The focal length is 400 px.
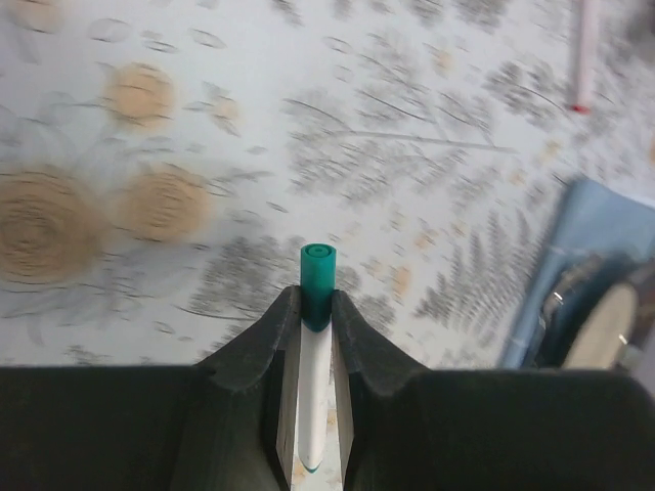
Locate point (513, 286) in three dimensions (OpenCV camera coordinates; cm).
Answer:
(15.3, 3.0, 31.5)

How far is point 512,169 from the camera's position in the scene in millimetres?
261

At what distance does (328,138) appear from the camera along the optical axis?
17.8 cm

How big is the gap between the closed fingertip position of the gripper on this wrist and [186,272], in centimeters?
5.5

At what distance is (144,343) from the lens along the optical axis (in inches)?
6.41

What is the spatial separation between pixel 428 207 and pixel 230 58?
5.29 inches

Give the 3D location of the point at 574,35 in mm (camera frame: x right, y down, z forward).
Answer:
(162, -135, 251)

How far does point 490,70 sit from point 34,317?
24.3 cm

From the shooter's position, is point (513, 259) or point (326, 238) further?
point (513, 259)

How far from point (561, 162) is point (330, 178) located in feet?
0.675

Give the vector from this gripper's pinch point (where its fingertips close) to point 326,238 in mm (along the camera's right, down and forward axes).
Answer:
(5, -23, 47)

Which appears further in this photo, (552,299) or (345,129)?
(552,299)

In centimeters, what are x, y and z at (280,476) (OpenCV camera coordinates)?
(-0.8, 4.5, 7.8)

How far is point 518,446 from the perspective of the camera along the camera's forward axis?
0.030 meters

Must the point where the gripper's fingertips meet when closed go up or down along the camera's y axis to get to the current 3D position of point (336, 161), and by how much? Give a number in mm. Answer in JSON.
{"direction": "up", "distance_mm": 58}

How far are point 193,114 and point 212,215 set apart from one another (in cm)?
3.9

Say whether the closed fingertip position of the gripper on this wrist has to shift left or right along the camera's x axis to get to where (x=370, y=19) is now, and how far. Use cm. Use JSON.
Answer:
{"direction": "right", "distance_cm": 2.3}

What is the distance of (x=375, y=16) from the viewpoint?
0.559 ft

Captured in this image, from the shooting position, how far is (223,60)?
5.65 inches

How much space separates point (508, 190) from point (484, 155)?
0.041m

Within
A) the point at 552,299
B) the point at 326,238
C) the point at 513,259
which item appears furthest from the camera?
the point at 552,299

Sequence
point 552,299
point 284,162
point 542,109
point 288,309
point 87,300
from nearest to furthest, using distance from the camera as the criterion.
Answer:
point 288,309 < point 87,300 < point 284,162 < point 542,109 < point 552,299

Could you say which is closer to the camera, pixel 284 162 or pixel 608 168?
pixel 284 162

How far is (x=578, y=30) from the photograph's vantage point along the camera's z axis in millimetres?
251

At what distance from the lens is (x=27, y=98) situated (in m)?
0.117

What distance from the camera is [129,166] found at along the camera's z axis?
138 mm

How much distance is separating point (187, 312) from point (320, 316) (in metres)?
0.062
